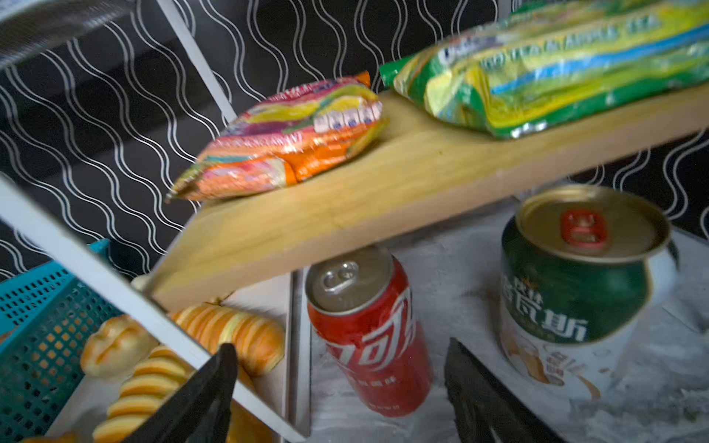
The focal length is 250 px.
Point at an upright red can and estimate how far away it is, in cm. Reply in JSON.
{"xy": [368, 329], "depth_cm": 12.7}
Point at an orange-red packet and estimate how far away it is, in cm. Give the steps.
Location: (284, 141)
Opposite edges: (170, 193), (377, 97)
Size in pixels = √((377 − 170)² + (193 − 97)²) = 228 px
True size ≈ 12.8 cm
Depth = focal length × true size ÷ size in pixels = 250 × 12.8 ÷ 228 = 14.0 cm
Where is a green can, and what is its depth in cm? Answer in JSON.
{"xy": [575, 275], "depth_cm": 11.0}
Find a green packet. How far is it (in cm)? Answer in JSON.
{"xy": [557, 69], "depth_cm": 9.5}
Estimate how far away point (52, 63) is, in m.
0.29
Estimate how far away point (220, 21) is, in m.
0.30
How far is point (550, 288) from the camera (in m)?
0.12
